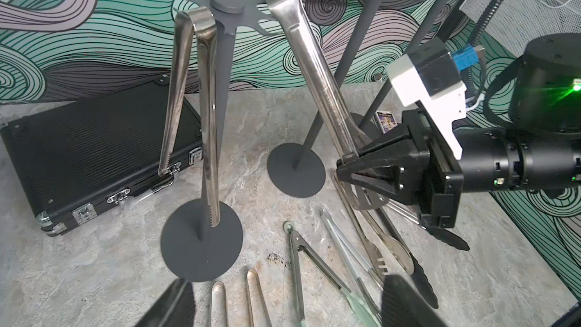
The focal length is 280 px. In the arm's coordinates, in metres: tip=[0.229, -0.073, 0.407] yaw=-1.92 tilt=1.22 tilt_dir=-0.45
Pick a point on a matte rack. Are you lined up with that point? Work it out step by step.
Matte rack: at (227, 5)
Where the gripper would land if lowered straight down: below the picture
Error right in the picture ≈ -0.046 m
Error up in the picture ≈ 0.175 m
Picture right, in the arm's axes = (cos(yaw), sin(yaw)) = (cos(-1.92), sin(-1.92)) = (-0.342, -0.940)
Picture up, in the arm's axes = (-sin(yaw), cos(yaw)) = (0.940, -0.342)
Move = error right × picture right + error up × picture up = -0.046 × (-0.342, -0.940) + 0.175 × (0.940, -0.342) = (0.180, -0.017) m
Target = tip + move = (0.229, -0.073) + (0.180, -0.017) = (0.409, -0.090) m
Distance to move = √(0.180² + (-0.017)²) = 0.181 m
Lined up (within 0.02 m)? 0.181 ≥ 0.02, so no
